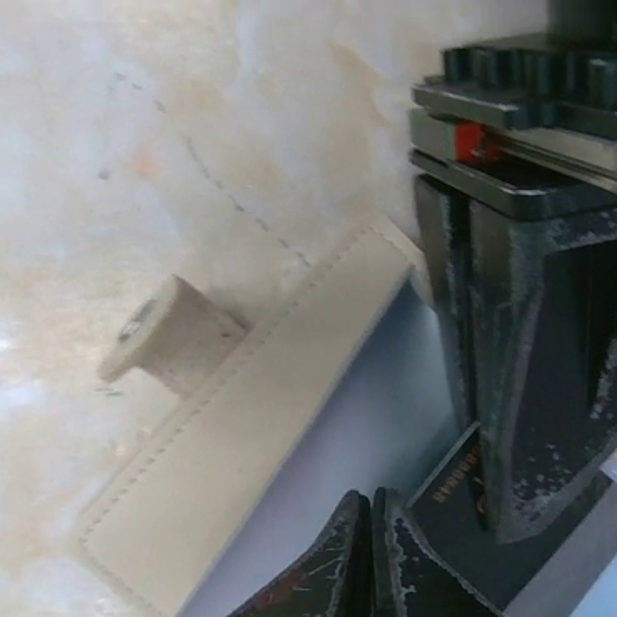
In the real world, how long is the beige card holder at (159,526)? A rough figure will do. 10 centimetres
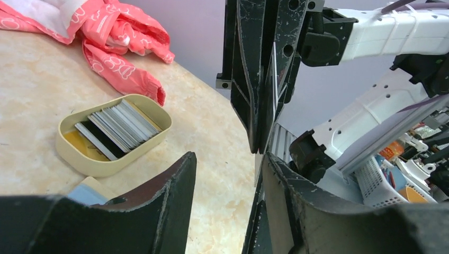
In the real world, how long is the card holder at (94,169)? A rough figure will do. 19 centimetres
